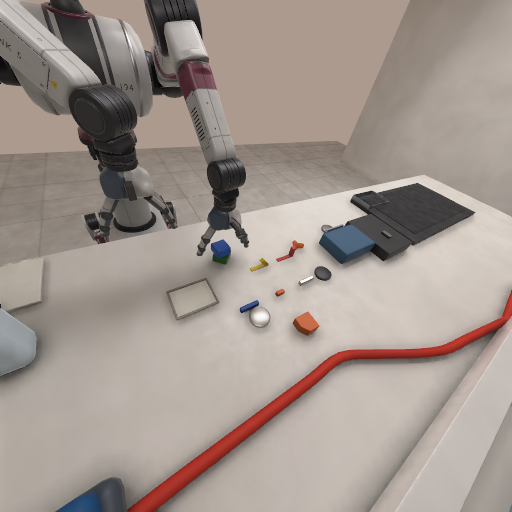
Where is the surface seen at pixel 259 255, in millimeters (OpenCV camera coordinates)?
(13, -2, 750)

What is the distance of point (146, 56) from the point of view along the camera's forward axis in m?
0.641

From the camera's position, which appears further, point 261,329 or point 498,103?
point 498,103

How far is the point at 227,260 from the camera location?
0.690 meters

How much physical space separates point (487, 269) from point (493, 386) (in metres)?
0.683

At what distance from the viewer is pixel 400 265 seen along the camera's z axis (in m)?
0.834

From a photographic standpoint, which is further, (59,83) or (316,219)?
(316,219)

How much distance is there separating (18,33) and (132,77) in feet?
1.319

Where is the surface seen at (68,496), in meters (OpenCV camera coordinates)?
(-0.291, 0.373, 0.321)

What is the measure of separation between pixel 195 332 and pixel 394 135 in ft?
12.560

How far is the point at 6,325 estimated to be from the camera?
376mm

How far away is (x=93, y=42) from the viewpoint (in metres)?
0.534

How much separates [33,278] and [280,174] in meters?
2.982

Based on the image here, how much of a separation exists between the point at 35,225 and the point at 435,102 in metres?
4.410

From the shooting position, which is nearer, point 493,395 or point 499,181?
point 493,395

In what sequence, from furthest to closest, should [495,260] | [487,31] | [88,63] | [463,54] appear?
1. [463,54]
2. [487,31]
3. [495,260]
4. [88,63]

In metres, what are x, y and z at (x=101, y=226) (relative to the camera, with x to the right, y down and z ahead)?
(-0.342, -0.065, 0.457)

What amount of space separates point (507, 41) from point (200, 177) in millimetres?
3389

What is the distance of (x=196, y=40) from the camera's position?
0.407 m

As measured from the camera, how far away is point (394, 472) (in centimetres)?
39.8

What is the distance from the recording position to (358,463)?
0.399 m

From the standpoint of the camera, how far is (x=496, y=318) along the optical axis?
71.5cm

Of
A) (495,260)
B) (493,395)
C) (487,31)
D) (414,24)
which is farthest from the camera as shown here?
(414,24)
